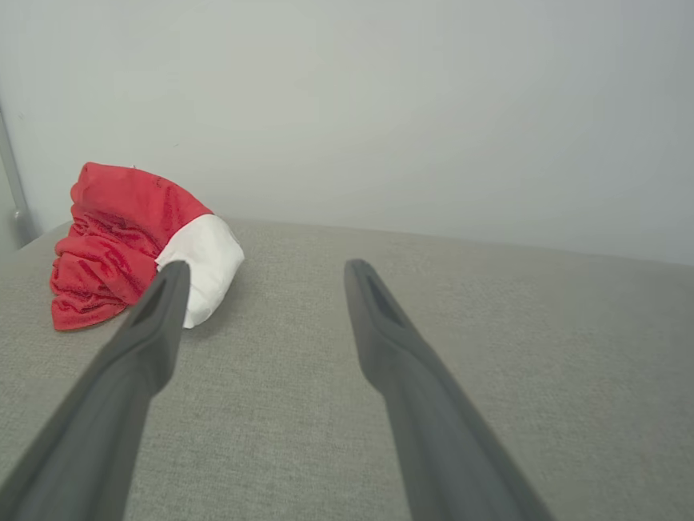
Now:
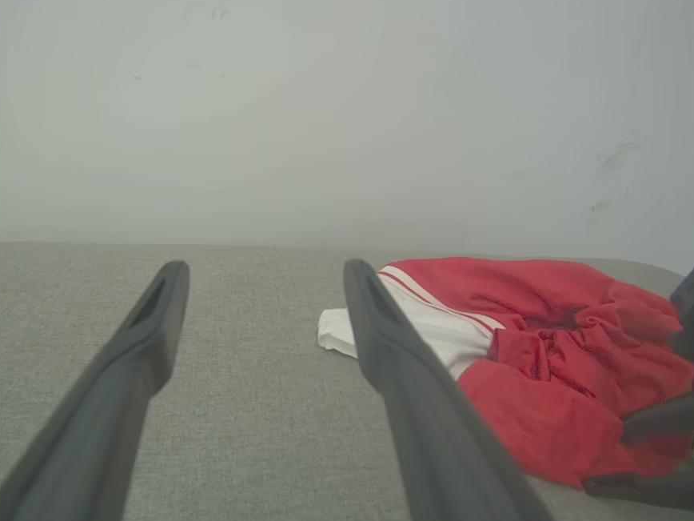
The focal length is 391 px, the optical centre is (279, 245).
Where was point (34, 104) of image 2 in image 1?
[211, 105]
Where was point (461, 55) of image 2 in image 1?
[617, 50]
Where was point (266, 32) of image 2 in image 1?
[413, 36]
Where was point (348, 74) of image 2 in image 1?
[492, 72]
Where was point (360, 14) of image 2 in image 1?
[507, 15]
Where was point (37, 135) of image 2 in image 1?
[211, 131]
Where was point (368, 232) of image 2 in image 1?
[501, 230]
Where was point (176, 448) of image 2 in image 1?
[342, 359]
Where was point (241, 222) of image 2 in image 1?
[374, 213]
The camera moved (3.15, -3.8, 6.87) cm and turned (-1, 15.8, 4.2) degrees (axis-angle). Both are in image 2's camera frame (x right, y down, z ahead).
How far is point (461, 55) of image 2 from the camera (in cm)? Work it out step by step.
Same point in image 1: (617, 50)
Lens distortion: too large to triangulate
Estimated depth: about 58.1 cm
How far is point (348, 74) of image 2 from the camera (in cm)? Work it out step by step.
Same point in image 1: (492, 72)
Lens distortion: small
With the camera's turn undone = (492, 72) rotated by (1, -15.8, -4.2) degrees = (357, 71)
Shift in x = 357 - 348 = 9 px, too small to triangulate
Estimated depth: about 57.1 cm
